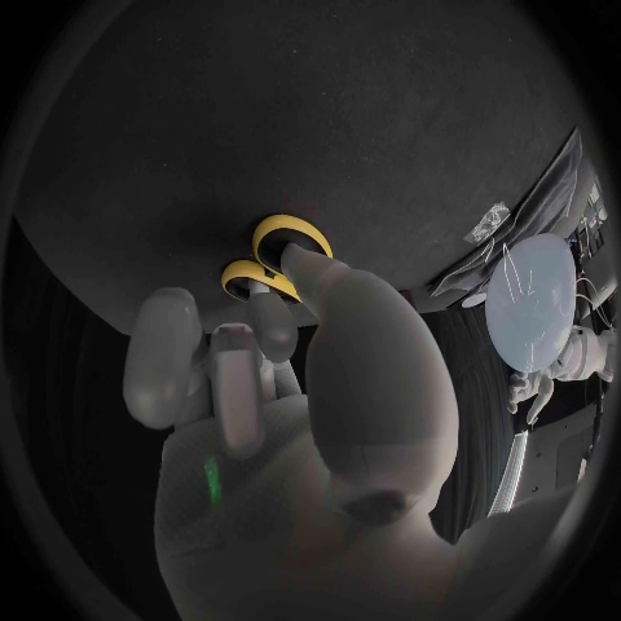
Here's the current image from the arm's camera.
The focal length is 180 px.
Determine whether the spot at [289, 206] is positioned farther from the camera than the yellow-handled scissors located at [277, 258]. no
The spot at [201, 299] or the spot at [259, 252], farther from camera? spot at [201, 299]
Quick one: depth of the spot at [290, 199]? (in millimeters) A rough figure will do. 96
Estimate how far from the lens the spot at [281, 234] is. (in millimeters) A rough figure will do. 119
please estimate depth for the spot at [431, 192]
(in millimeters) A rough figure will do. 99
